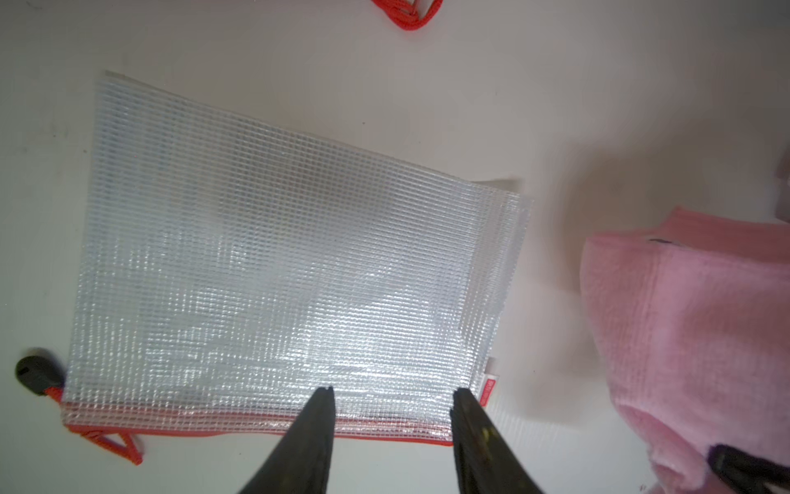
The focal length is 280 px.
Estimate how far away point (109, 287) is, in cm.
14.8
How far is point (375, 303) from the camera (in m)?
0.180
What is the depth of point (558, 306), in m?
0.206
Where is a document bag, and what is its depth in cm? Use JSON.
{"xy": [278, 278], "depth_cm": 16.5}
